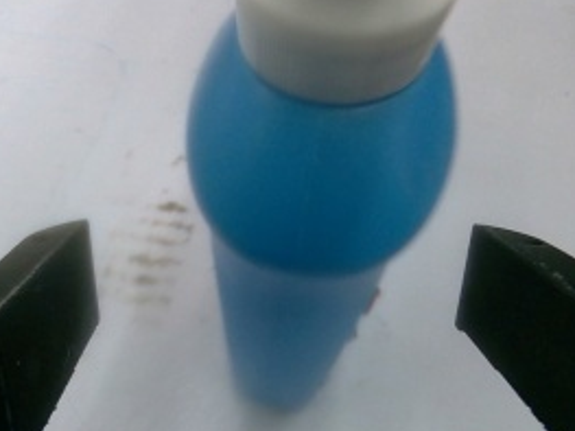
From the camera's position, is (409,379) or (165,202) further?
(165,202)

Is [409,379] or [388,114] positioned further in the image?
[409,379]

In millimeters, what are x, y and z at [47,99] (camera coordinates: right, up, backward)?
(-158, 76, -297)

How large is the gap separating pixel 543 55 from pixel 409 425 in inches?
10.29

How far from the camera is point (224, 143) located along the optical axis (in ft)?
0.280

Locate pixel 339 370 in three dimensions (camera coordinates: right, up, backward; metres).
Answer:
(0.024, -0.074, -0.227)

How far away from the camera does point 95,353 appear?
0.723ft

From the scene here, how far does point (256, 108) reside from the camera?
0.264 feet

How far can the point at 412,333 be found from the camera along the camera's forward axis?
239 millimetres

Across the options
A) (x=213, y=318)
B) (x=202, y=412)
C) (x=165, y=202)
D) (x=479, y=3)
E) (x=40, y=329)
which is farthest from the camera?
(x=479, y=3)

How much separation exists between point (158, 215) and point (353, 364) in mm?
129

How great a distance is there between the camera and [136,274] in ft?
0.794

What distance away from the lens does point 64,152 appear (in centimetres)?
27.7

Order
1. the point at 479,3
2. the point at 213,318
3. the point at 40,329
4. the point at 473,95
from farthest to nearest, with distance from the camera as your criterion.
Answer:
the point at 479,3 → the point at 473,95 → the point at 213,318 → the point at 40,329

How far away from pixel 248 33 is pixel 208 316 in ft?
0.595

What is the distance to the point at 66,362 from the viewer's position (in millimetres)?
83

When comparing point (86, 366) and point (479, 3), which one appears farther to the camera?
point (479, 3)

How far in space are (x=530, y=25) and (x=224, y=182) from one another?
0.346 metres

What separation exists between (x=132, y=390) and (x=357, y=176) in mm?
181

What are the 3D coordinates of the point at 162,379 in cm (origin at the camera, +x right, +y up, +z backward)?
(-5.9, -7.8, -21.7)

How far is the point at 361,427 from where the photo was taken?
0.215 meters

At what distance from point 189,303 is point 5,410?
0.173 meters

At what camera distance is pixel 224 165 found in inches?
3.38
